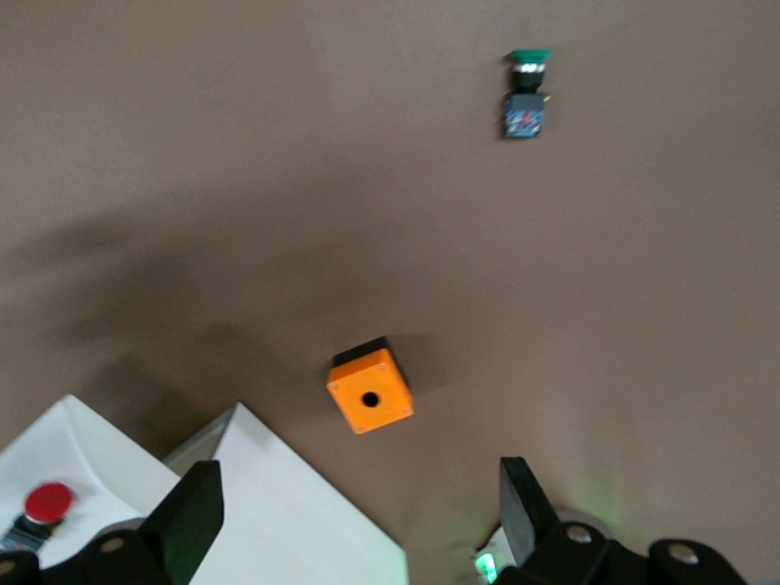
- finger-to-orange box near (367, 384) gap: 370 mm
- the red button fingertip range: 447 mm
